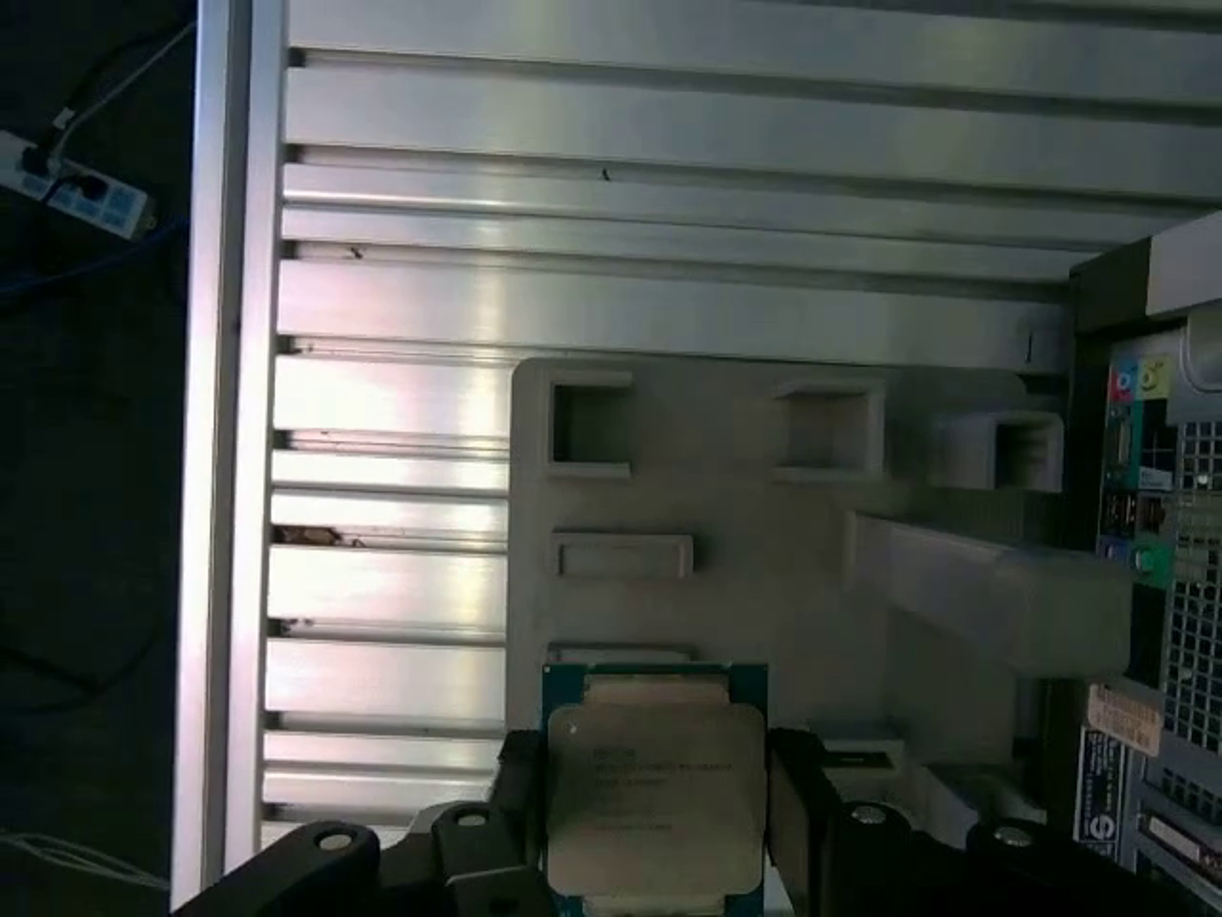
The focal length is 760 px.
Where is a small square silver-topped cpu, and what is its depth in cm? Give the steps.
Position in the image: (655, 812)
Edge pixels: (552, 801), (764, 801)
Apparent span = 764 - 552 = 212 px
Physical span ≈ 4.1 cm
Distance from the camera = focal length * physical span / apparent span = 760 * 4.1 / 212 = 14.7 cm
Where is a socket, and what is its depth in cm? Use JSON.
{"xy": [125, 209], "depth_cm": 107.7}
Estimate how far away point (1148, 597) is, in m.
0.28
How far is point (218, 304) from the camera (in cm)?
31.1
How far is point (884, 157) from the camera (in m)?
0.32
